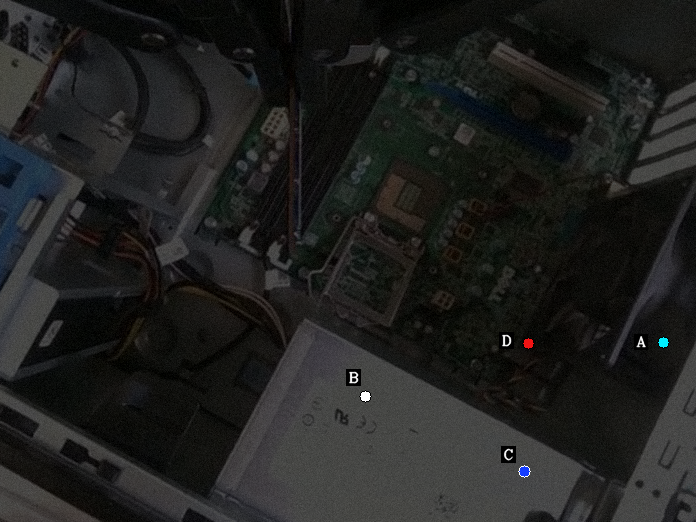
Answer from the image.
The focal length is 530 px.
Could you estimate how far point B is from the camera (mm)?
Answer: 215 mm
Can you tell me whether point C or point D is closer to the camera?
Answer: Point C
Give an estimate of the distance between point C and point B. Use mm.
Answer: 71 mm
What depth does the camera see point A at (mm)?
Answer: 224 mm
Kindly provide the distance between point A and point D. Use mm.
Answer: 84 mm
